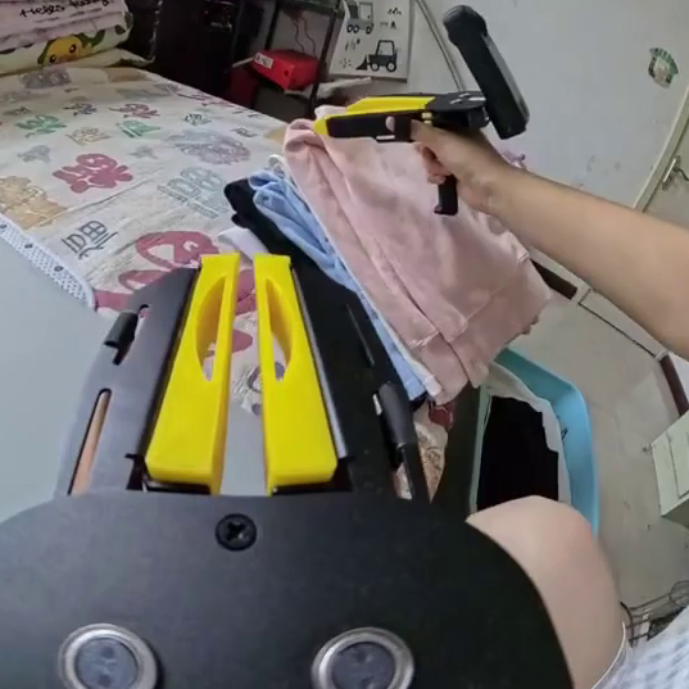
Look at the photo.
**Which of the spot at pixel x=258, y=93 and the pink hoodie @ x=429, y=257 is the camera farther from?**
spot at pixel x=258, y=93

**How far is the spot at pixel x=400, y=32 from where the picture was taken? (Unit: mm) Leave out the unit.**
1660

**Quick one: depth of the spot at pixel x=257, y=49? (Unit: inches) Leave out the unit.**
69.6

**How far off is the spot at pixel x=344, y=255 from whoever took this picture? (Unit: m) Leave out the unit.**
0.509

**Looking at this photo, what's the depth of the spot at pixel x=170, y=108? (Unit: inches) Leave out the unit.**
33.9

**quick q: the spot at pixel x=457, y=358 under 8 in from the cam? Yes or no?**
no

